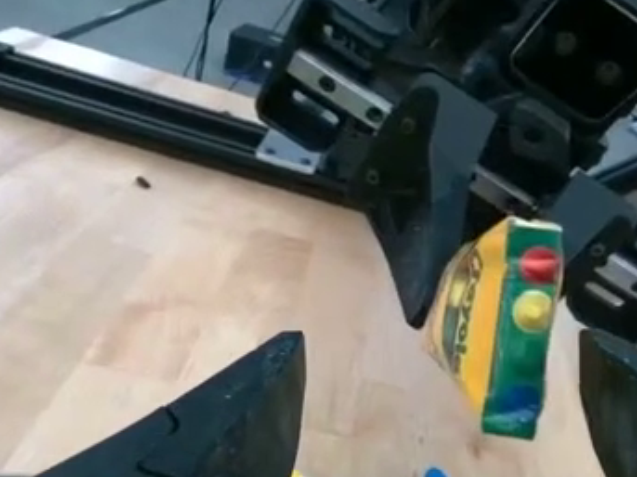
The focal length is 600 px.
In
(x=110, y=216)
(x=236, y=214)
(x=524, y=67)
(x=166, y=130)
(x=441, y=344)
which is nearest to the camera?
(x=441, y=344)

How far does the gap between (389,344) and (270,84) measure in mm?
199

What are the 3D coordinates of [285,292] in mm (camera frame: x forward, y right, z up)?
(391, -21, -35)

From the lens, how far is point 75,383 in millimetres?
297

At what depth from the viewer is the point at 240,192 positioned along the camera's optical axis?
0.48 metres

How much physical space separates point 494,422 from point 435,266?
0.07 meters

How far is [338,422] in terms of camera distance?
12.21 inches

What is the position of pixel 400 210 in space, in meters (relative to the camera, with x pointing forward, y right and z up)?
(0.200, 0.028, 0.009)

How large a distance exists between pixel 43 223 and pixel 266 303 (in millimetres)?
149

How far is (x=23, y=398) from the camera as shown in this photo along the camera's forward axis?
284 millimetres

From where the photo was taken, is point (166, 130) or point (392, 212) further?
point (166, 130)

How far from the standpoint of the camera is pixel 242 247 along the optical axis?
421mm

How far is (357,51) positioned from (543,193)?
8.5 centimetres

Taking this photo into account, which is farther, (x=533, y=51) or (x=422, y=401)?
(x=422, y=401)

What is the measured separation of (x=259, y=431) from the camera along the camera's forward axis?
3.16 inches

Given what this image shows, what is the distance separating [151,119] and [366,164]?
35.1 cm

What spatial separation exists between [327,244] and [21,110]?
27.2 cm

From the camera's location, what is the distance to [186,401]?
0.259 ft

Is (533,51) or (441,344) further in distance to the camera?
(533,51)

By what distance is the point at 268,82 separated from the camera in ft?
0.74

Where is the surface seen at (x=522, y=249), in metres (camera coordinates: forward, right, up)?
(0.098, 0.034, -0.002)

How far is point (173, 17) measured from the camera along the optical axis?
11.641ft

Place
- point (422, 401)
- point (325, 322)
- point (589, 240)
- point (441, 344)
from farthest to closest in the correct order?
point (325, 322)
point (422, 401)
point (589, 240)
point (441, 344)
